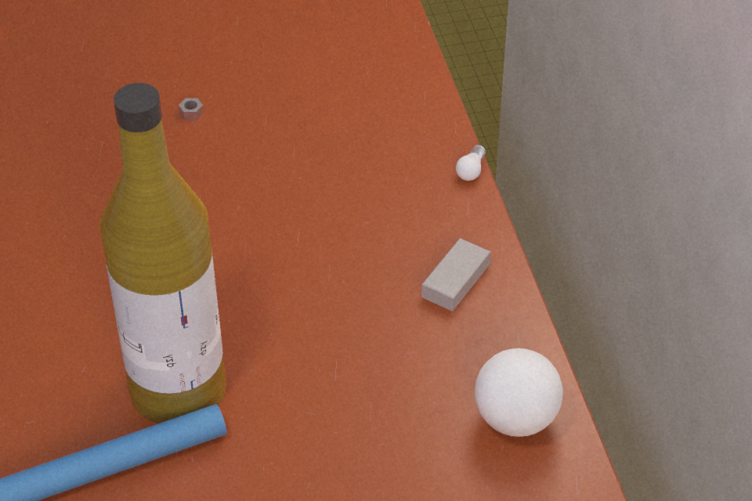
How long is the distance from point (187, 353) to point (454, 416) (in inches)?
8.50

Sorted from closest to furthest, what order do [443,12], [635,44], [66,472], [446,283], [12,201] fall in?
[66,472] → [446,283] → [12,201] → [635,44] → [443,12]

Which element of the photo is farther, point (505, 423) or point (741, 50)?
point (741, 50)

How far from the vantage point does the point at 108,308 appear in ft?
4.381

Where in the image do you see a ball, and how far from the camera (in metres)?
(518, 392), 1.199 metres

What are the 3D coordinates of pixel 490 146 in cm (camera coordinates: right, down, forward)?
(18.0, -16.3, 254.5)

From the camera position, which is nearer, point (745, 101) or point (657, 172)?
point (745, 101)

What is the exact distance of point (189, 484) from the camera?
3.985ft

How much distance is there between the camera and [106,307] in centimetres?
133.7

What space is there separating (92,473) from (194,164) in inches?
13.95

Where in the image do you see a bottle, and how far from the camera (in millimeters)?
[160, 271], 1126 millimeters

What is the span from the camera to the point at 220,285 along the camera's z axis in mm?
1353

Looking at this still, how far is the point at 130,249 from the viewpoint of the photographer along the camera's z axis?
111.7cm

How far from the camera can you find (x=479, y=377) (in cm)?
122.4

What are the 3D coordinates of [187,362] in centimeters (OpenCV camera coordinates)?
(-14.0, 8.3, 120.3)

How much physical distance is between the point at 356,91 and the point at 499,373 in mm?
411

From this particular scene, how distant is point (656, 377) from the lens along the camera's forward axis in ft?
5.678

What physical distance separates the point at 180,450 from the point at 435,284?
25.4 cm

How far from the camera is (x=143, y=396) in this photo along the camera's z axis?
1.236 meters
